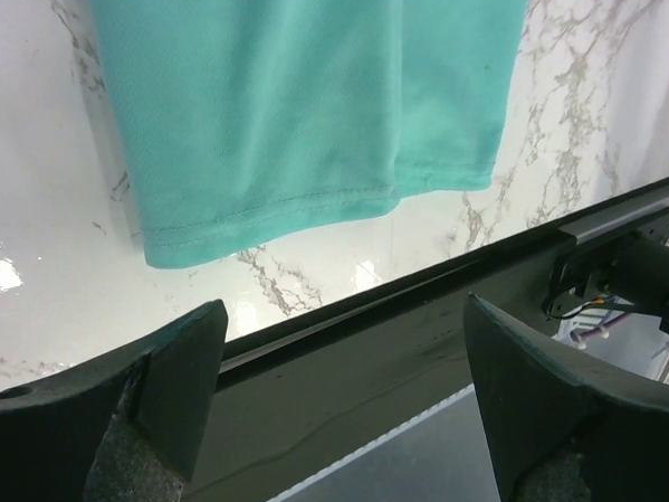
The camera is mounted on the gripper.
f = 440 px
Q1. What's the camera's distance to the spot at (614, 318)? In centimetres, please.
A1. approx. 48.9 centimetres

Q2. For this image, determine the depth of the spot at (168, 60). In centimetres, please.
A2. approx. 16.3 centimetres

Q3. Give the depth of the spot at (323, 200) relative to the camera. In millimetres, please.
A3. approx. 211 millimetres

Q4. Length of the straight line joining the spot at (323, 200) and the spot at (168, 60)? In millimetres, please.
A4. approx. 87 millimetres

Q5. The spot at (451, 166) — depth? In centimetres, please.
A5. approx. 24.2 centimetres

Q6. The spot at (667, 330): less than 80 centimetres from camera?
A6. yes

